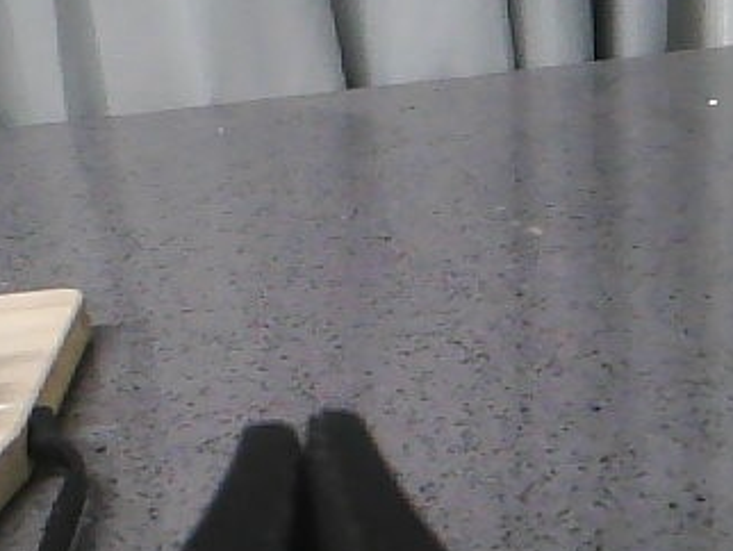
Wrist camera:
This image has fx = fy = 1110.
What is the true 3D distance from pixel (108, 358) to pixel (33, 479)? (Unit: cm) 7.4 cm
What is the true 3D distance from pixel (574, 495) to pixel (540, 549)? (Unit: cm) 2.4 cm
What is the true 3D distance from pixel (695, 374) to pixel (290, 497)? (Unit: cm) 27.0 cm
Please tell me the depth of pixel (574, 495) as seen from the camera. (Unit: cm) 29.4 cm
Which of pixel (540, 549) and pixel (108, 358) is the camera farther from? Pixel (108, 358)
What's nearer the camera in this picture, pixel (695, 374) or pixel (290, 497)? Pixel (290, 497)
